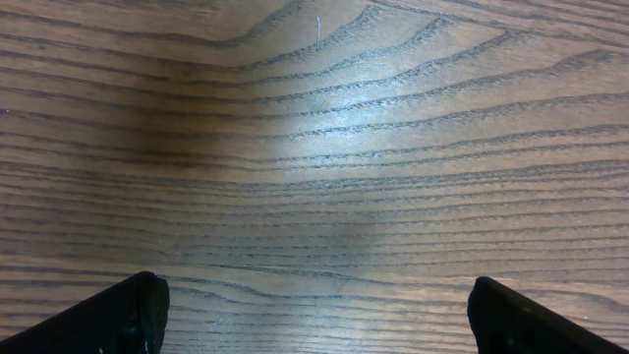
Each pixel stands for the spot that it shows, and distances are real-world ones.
range the spot at <359, 69> to the spot at <141, 192>: 10.7 cm
depth at the spot at <379, 192>: 14.9 cm
camera range to the spot at <92, 162>: 13.1 cm
distance camera to the spot at <359, 69>: 13.7 cm
the spot at <141, 192> distance to camera: 13.6 cm
the spot at <514, 195> z distance from camera: 15.9 cm
depth order the spot at <397, 126> vs the spot at <535, 272> - farther: the spot at <535, 272>
